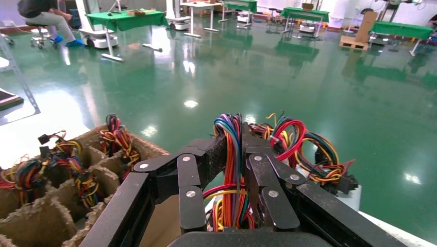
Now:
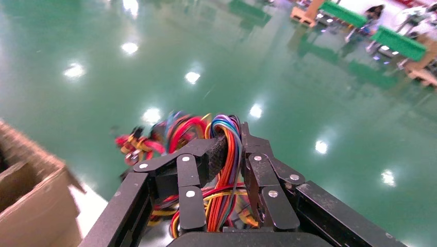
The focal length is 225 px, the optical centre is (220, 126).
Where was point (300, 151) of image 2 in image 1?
[378, 175]
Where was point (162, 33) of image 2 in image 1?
[219, 84]
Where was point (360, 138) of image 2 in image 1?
out of view
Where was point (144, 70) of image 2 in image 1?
[208, 116]
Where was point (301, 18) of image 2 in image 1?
[351, 44]
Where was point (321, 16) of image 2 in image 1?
[375, 37]
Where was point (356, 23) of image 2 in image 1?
[420, 35]
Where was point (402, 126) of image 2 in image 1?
out of view
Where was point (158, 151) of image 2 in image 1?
hidden
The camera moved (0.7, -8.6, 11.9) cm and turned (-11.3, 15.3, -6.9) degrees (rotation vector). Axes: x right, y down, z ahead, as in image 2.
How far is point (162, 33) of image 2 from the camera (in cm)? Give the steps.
Match in image 1: (219, 84)
Lens distortion: small
Corrected for the turn = (219, 84) rotated by (11.3, -15.3, 6.9) degrees = (164, 29)
Parallax in y = 29 - 33 = -4 px, too small to triangulate
Depth: about 257.6 cm
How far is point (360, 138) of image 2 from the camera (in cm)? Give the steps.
Match in image 1: out of view, so can't triangulate
Depth: about 233.5 cm
